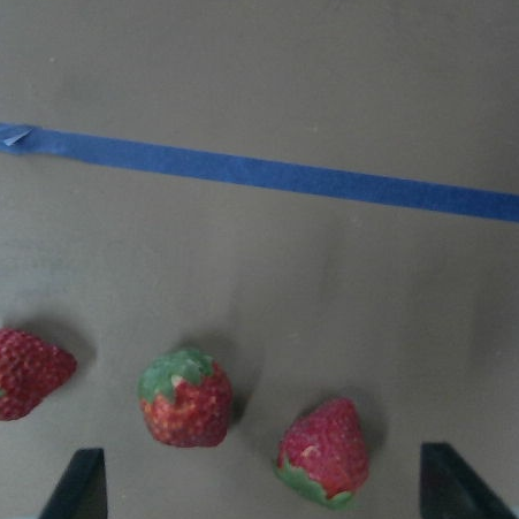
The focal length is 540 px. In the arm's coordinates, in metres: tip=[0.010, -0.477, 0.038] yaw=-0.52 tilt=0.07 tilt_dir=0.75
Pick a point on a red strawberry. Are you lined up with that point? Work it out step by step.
Red strawberry: at (6, 369)
Where the gripper would land: (250, 415)
Offset right in the picture ≈ -0.080 m
Offset up in the picture ≈ 0.027 m
Picture right, in the arm's axes = (cos(yaw), sin(yaw)) = (cos(-0.52), sin(-0.52)) = (0.868, -0.497)
Picture up, in the arm's axes = (-sin(yaw), cos(yaw)) = (0.497, 0.868)
Move = offset right · picture right + offset up · picture up = -0.080 · (0.868, -0.497) + 0.027 · (0.497, 0.868) = (-0.056, 0.063) m
New position = tip + move = (0.010, -0.477) + (-0.056, 0.063) = (-0.046, -0.414) m
Length of the move = √((-0.056)² + 0.063²) = 0.084 m
Lined up (within 0.02 m)? 0.084 ≥ 0.02, so no
